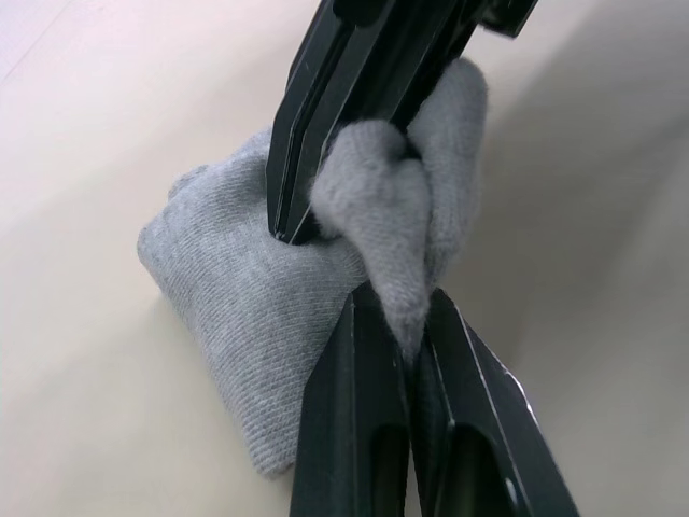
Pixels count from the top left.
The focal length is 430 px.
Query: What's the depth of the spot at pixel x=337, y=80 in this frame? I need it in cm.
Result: 9
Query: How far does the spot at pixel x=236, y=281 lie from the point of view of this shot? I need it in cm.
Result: 10
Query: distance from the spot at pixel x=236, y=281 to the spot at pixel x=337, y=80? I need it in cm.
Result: 5
